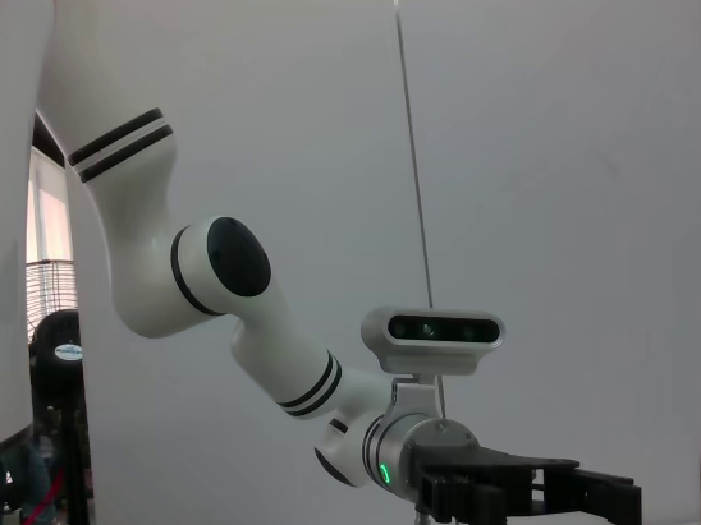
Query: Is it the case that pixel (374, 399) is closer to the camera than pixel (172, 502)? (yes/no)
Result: yes
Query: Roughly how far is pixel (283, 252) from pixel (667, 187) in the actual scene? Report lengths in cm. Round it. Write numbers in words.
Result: forty-five centimetres
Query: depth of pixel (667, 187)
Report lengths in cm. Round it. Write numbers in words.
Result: ninety-one centimetres
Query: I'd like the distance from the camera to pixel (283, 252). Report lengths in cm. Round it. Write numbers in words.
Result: eighty-nine centimetres
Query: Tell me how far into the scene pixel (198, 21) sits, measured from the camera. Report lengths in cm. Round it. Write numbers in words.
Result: ninety-one centimetres
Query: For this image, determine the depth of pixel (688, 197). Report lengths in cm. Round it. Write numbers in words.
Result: ninety-one centimetres
